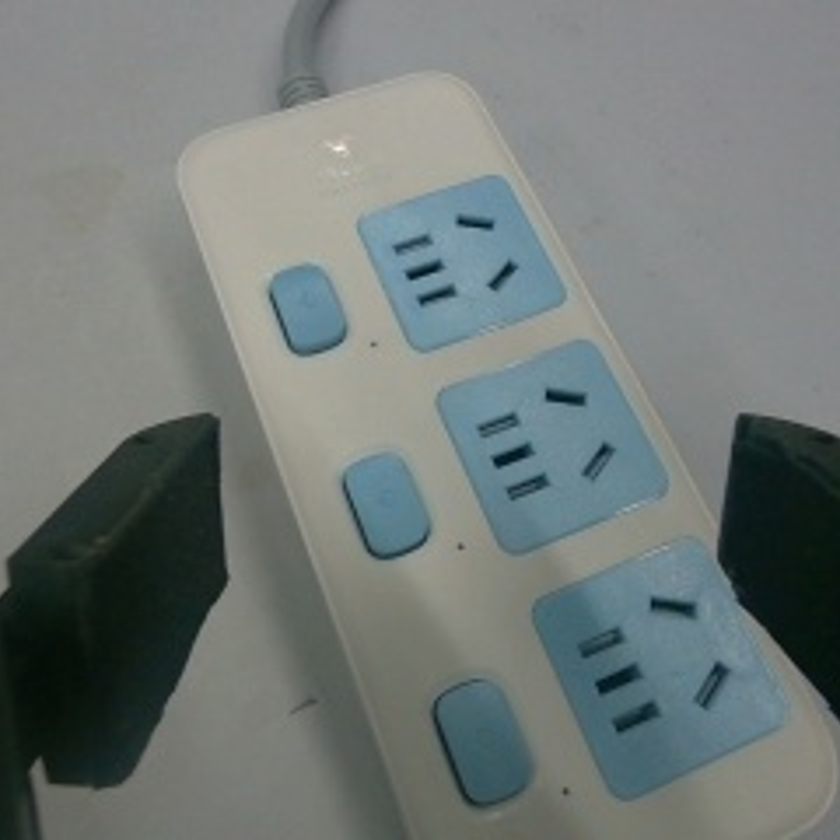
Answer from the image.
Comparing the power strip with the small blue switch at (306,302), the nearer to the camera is the power strip.
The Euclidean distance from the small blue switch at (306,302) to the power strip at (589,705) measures 8.8 centimeters.
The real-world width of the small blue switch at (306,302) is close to 1.1 centimeters.
